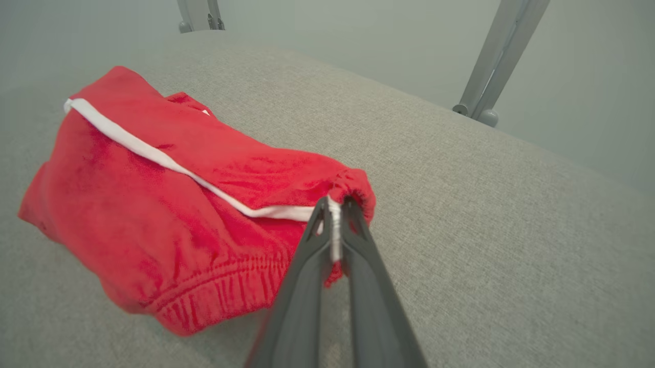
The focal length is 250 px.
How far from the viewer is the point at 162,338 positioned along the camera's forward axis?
0.461 ft

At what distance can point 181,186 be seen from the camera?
0.467 ft

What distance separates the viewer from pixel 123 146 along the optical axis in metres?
0.163

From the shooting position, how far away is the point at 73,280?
0.165m

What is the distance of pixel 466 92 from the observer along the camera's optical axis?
56.7 centimetres

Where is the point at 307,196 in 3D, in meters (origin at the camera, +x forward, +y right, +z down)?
(0.125, -0.010, 0.007)

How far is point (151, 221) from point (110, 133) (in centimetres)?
8.0

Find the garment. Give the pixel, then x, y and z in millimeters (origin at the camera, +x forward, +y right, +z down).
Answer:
(169, 214), at (132, -83, 17)

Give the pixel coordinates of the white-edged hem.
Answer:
[335,225]

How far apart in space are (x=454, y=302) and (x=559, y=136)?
0.554 meters

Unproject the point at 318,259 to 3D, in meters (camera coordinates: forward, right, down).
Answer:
(0.073, -0.002, 0.022)

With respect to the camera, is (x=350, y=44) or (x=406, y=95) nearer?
(x=406, y=95)

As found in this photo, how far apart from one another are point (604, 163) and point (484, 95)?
0.262m

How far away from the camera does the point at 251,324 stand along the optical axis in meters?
0.143

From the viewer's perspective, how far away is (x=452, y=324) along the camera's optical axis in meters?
0.143

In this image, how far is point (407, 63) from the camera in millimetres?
612

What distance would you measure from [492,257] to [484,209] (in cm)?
4.4

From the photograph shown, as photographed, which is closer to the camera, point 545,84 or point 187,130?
point 187,130

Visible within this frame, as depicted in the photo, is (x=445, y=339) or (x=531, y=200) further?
(x=531, y=200)
